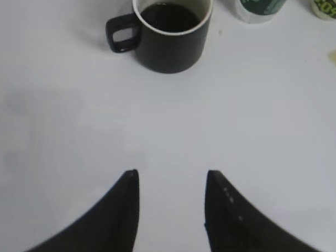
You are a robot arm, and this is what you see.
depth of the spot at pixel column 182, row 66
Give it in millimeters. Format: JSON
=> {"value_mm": 320}
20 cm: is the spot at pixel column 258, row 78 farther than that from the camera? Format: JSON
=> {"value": true}
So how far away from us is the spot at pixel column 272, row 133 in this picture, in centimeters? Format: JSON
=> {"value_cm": 32.1}
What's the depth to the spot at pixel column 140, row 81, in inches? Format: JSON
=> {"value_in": 12.9}
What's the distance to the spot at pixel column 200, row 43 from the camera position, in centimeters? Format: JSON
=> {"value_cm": 29.3}
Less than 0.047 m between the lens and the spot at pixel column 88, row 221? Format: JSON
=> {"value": false}
